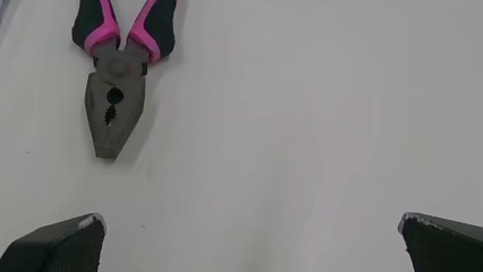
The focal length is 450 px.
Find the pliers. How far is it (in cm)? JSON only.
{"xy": [115, 87], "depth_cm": 20.2}
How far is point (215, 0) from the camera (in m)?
0.253
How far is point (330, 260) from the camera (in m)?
0.204
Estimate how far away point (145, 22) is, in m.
0.217
